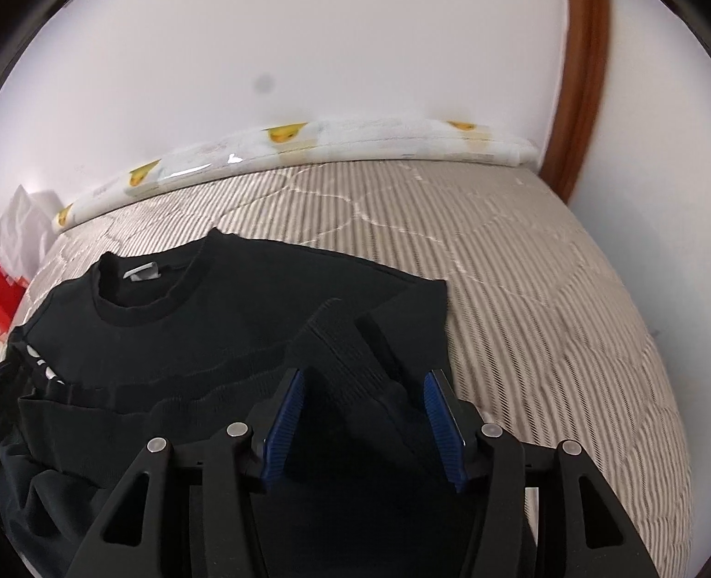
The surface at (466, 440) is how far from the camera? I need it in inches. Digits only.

2.7

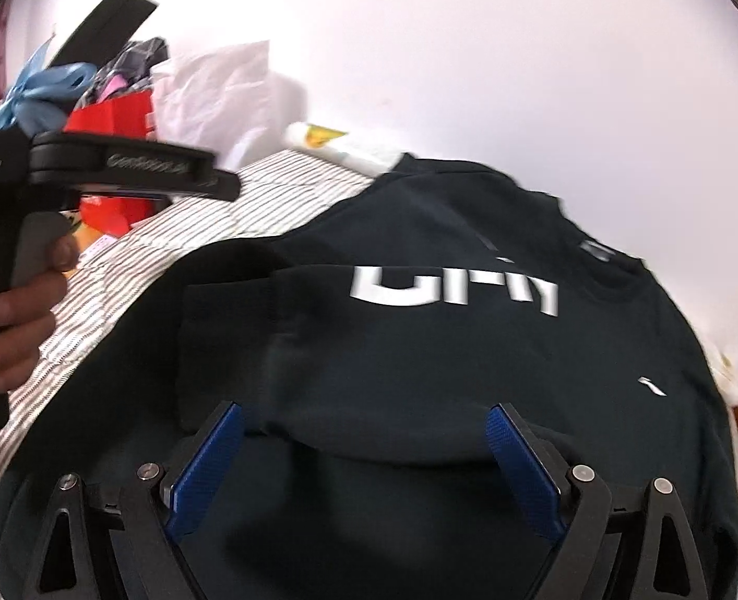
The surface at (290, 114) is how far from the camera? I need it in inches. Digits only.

16.8

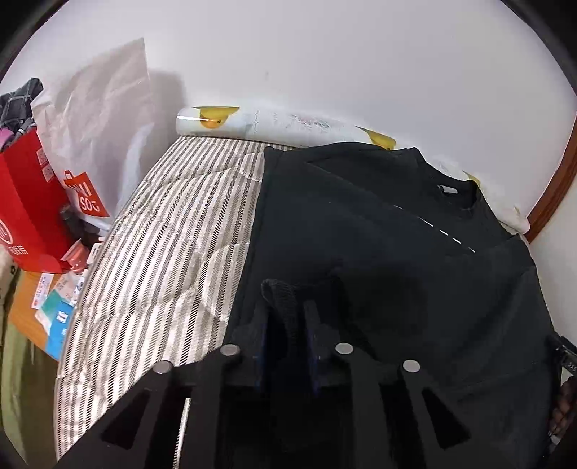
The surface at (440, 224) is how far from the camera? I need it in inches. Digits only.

8.8

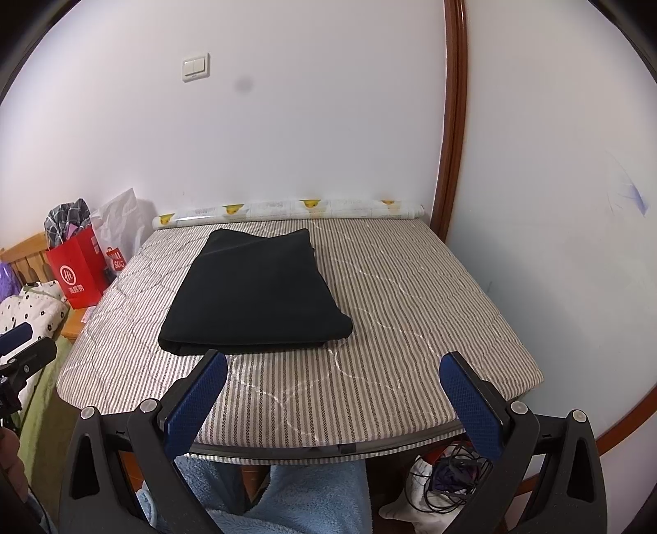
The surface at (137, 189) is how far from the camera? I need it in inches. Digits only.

25.3

